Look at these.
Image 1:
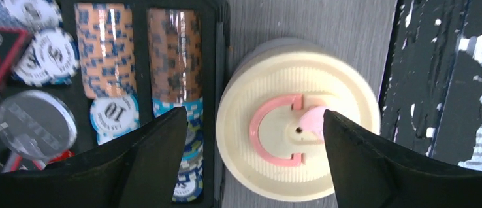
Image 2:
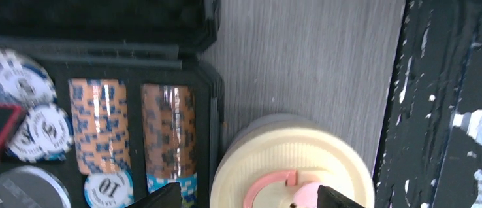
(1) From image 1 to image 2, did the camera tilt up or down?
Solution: up
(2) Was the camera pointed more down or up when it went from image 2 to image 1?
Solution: down
